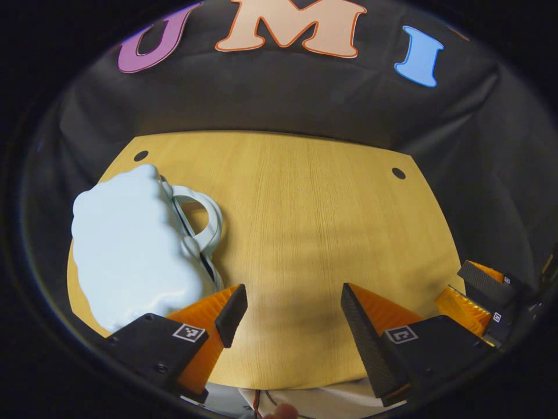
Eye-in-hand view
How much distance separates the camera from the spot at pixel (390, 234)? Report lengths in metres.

0.377 m

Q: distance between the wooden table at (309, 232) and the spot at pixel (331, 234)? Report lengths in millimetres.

47 mm

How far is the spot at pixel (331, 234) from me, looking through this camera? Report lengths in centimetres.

37.2 cm

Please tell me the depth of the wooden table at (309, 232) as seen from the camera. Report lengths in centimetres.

37.2 cm

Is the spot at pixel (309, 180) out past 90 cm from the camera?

no

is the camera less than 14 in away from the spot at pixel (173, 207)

yes

